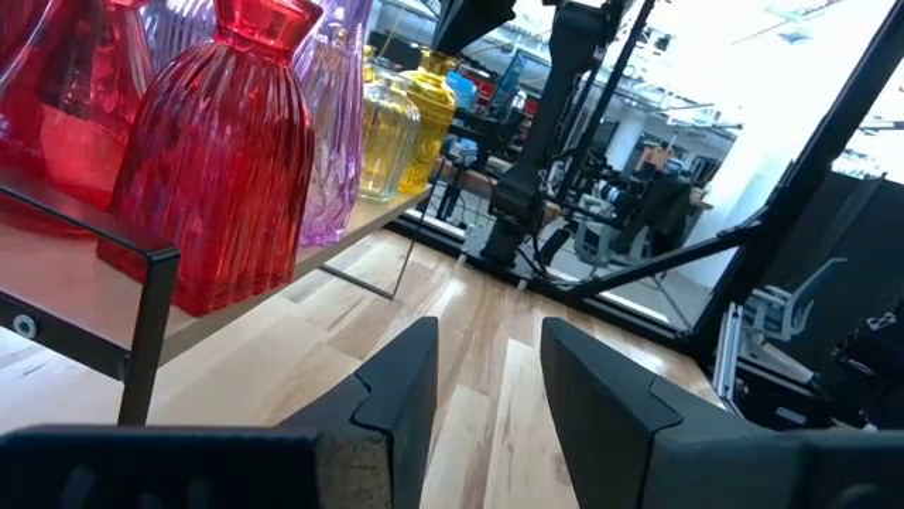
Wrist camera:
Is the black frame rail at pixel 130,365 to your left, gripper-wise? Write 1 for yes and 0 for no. 1
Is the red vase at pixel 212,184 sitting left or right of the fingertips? Confirmed: left.
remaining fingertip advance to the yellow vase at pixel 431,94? 0.317 metres along the approach axis.
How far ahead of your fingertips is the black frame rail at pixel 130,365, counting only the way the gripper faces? About 0.017 metres, forward only.
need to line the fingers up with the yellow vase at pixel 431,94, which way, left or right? I'm going with left.
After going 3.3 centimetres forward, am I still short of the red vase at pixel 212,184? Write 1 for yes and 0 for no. 1
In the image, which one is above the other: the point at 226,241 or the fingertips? The point at 226,241 appears above the fingertips in the image.
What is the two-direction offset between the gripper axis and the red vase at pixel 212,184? It's 0.092 metres left and 0.026 metres up in the gripper's frame.
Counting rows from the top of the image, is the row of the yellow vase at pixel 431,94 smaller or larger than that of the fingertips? The row number is smaller for the yellow vase at pixel 431,94.
